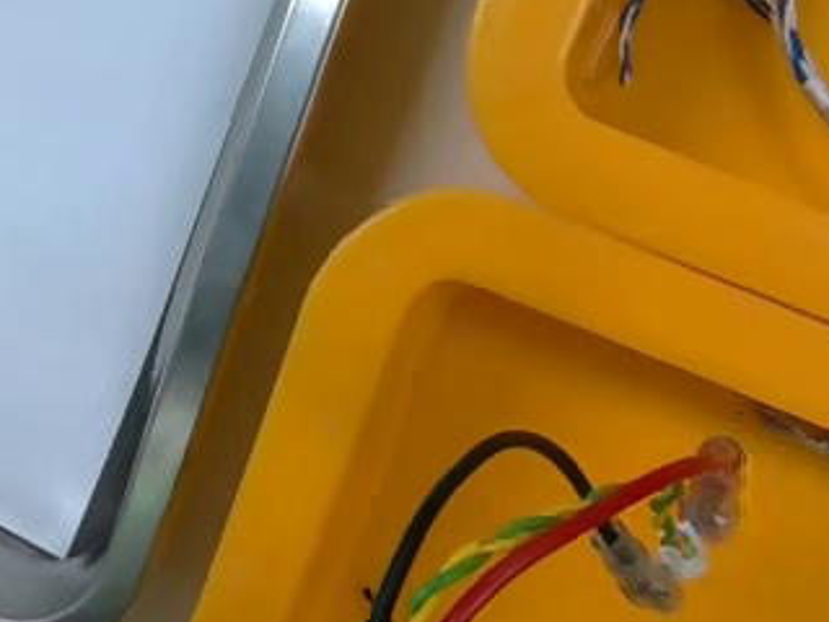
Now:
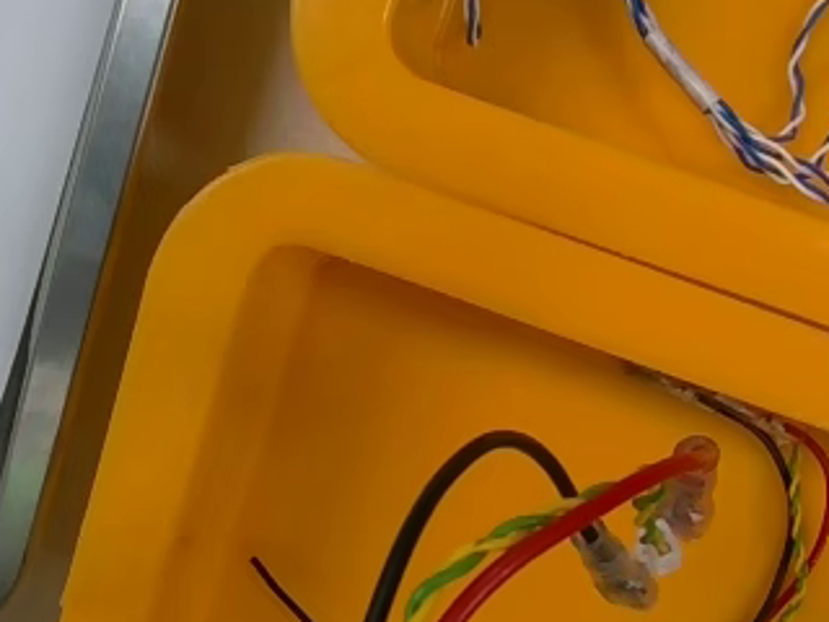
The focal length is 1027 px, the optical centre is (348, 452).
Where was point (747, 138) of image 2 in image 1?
out of view
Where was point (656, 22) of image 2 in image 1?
[816, 68]
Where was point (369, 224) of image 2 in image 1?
[532, 263]
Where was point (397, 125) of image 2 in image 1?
[568, 166]
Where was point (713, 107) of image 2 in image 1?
out of view
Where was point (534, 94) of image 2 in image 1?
[682, 136]
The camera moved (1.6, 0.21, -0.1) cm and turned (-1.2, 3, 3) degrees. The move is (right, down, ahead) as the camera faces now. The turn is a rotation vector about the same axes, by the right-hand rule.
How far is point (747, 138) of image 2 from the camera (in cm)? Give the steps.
Same point in image 1: out of view, so can't triangulate
Depth ~ 20.1 cm
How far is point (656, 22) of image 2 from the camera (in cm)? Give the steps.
Same point in image 1: (816, 68)
Lens distortion: small
Corrected for the turn = (816, 68) rotated by (1.2, -3, -3) degrees = (735, 30)
Parallax in x = 735 - 656 = 79 px
Pixels from centre = 735 - 348 = 387 px
Depth = (focal length * move right - pixels from centre * move ahead) / parallax = (1027 * 1.6 - 387 * (-0.1)) / 79 = (1643.2 - (-38.7)) / 79 = 1681.9 / 79 = 21.3 cm
